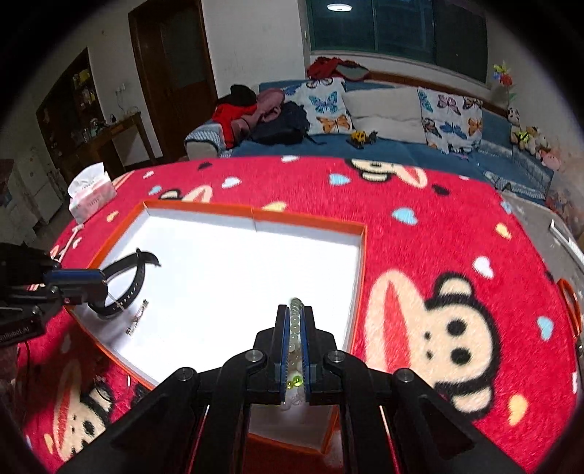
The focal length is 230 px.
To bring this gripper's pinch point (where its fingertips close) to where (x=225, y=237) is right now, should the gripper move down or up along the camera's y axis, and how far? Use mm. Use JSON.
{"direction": "up", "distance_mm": 53}

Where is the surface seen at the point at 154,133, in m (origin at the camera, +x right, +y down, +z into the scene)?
(-1.549, -1.332, 1.897)

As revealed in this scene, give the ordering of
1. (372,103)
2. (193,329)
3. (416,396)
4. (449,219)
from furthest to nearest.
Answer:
(372,103) > (449,219) > (193,329) > (416,396)

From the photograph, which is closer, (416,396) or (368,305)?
(416,396)

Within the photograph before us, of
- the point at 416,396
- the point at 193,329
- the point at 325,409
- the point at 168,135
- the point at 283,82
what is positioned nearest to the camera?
the point at 416,396

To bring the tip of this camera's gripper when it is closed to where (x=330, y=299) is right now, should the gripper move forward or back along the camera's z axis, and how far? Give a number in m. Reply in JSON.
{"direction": "forward", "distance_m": 0.057}

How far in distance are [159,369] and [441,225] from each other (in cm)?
33.7

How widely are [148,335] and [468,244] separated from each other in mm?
359

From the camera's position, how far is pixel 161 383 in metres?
0.058

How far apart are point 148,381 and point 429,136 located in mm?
1801

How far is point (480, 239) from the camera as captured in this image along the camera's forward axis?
21.0cm

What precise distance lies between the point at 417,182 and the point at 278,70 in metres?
1.788

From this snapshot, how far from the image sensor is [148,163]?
2201 mm

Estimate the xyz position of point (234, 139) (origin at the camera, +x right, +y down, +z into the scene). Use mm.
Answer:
(-354, -693, 1218)

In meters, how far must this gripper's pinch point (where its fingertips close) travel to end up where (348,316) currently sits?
0.065

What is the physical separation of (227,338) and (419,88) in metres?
1.869

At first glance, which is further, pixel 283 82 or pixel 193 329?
pixel 283 82

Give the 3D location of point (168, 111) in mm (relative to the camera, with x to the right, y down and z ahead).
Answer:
(-1354, -1537, 1820)

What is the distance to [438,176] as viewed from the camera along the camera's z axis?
1.017ft

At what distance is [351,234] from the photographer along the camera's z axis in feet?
0.703

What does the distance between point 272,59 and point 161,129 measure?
4.602 ft

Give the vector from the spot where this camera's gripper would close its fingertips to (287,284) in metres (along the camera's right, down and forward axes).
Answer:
(-0.006, -0.007, 0.070)

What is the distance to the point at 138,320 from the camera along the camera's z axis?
180mm

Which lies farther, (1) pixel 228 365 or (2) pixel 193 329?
(2) pixel 193 329

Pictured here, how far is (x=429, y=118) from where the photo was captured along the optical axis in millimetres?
1175

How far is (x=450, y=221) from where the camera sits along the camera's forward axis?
235mm

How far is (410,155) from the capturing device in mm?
1116
